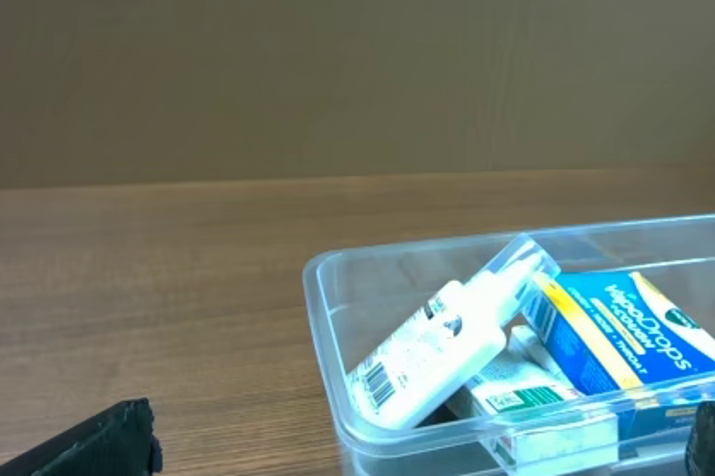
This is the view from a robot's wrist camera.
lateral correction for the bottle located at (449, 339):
right
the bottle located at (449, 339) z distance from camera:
0.272 m
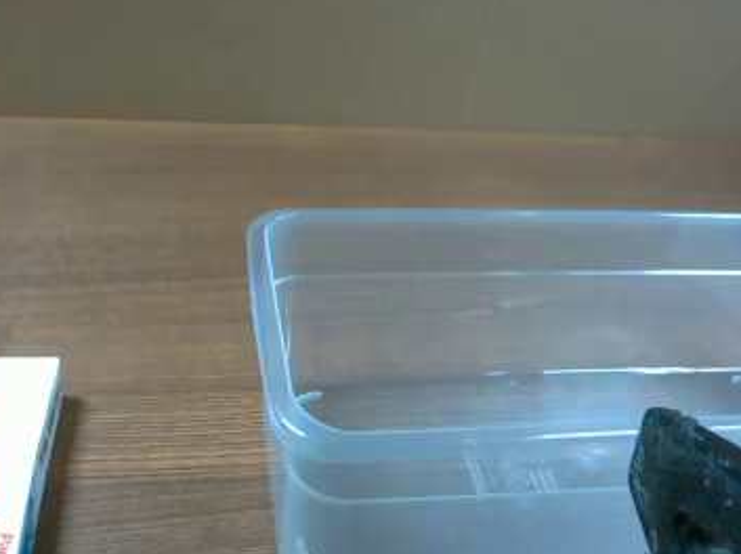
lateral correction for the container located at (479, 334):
right
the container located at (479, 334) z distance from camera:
0.345 m
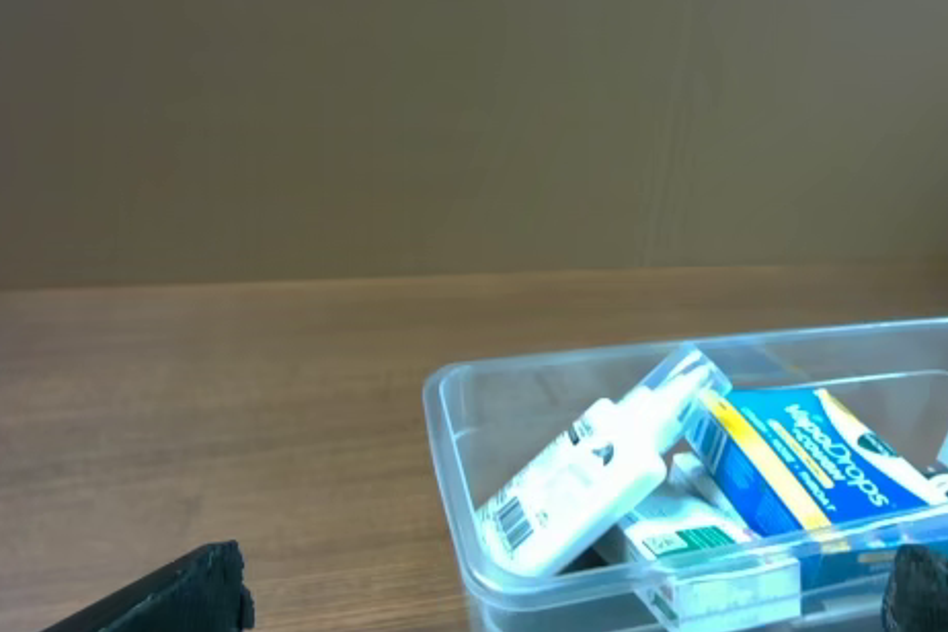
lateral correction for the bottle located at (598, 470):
right
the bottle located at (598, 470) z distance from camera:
0.271 m
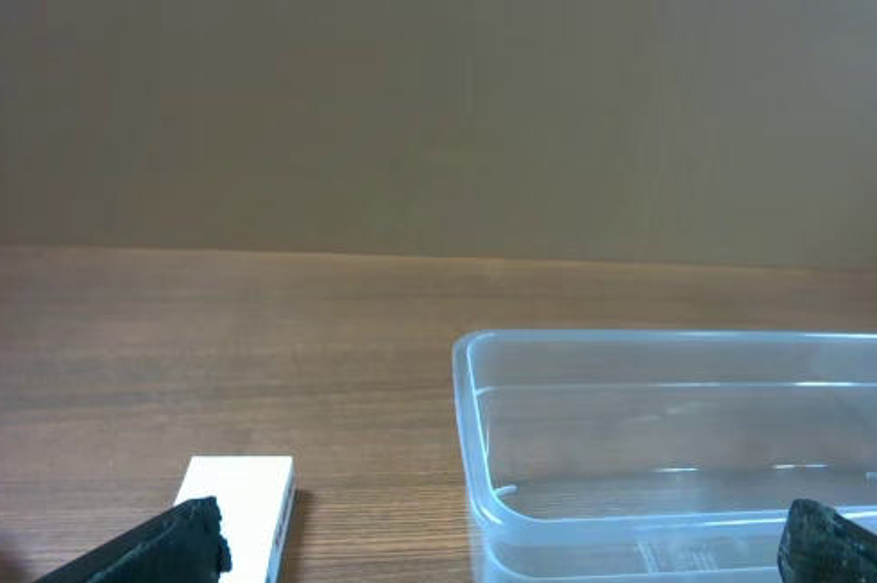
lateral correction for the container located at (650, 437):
right
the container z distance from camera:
0.345 m
